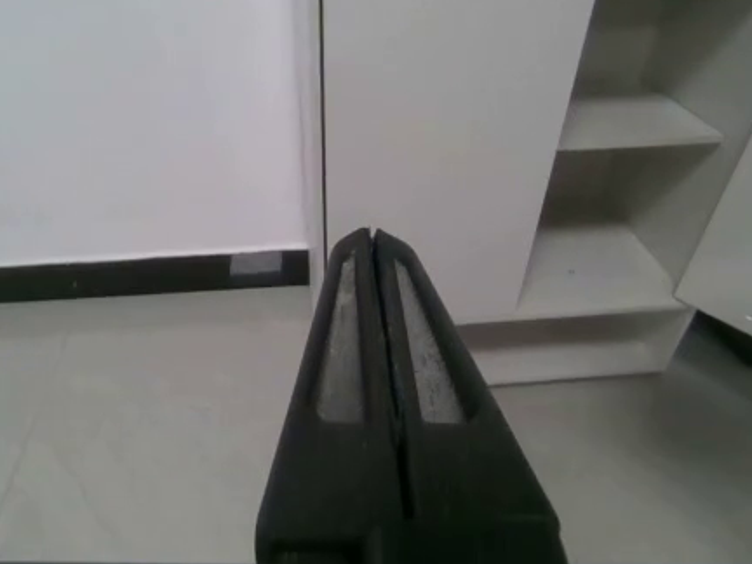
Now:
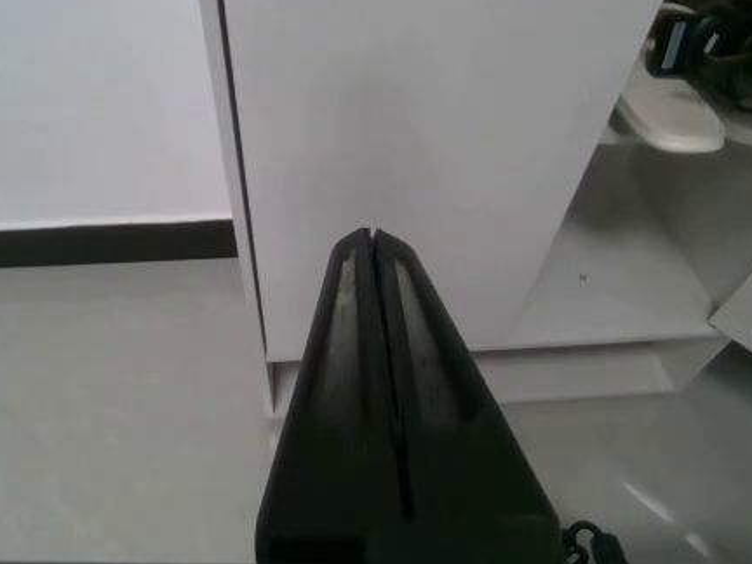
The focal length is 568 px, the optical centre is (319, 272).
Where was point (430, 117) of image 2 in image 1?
[452, 117]
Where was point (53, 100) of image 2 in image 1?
[157, 151]
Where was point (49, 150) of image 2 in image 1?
[148, 192]
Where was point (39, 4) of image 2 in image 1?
[158, 80]
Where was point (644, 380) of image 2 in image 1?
[632, 356]
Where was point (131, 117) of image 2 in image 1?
[214, 163]
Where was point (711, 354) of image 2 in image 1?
[681, 329]
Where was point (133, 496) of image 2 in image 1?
[220, 459]
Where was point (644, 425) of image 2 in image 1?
[637, 391]
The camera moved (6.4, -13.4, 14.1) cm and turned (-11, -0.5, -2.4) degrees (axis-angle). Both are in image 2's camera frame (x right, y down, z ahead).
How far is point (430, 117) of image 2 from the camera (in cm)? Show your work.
Same point in image 1: (452, 117)
Lens distortion: small
Without the rotation = (452, 117) rotated by (11, 0.5, 2.4) degrees = (477, -2)
Shift in y = -2 − 117 = -119 px
Pixels from centre = -2 − 272 = -274 px
Depth = (focal length × move down − pixels from centre × move ahead) ÷ shift = (568 × (-13.4) − (-274) × 14.1) ÷ (-119) = (-7611.2 − (-3863.4)) ÷ (-119) = -3747.8 ÷ (-119) = 31.5 cm
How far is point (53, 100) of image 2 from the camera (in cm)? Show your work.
Same point in image 1: (157, 151)
Lens distortion: small
Without the rotation = (157, 151) rotated by (11, 0.5, 2.4) degrees = (160, 24)
Shift in x = 160 − 53 = 107 px
Pixels from centre = 160 − 319 = -159 px
Depth = (focal length × move right − pixels from centre × move ahead) ÷ shift = (568 × 6.4 − (-159) × 14.1) ÷ 107 = (3635.2 − (-2241.9)) ÷ 107 = 5877.1 ÷ 107 = 54.9 cm
